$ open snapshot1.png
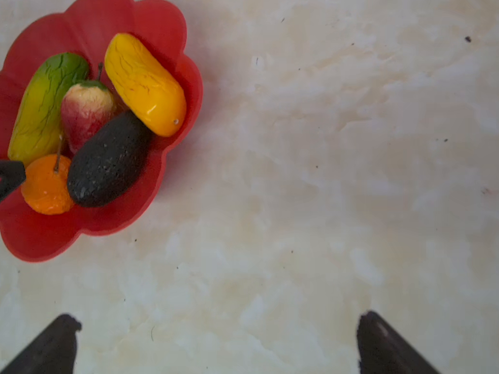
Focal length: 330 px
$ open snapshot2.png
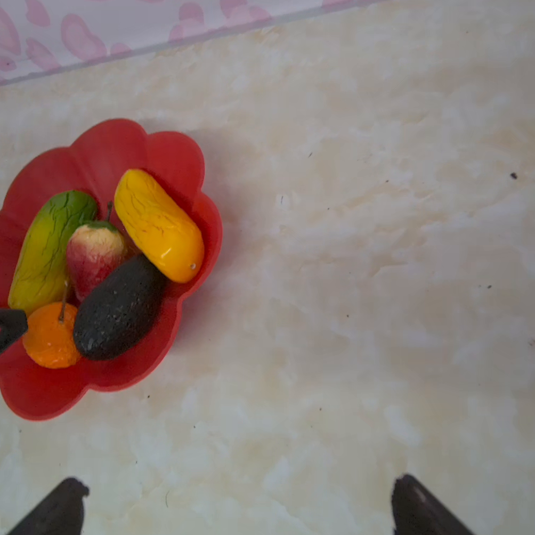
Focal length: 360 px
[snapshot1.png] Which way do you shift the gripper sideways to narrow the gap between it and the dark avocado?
left
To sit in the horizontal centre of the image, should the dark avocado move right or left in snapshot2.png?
right
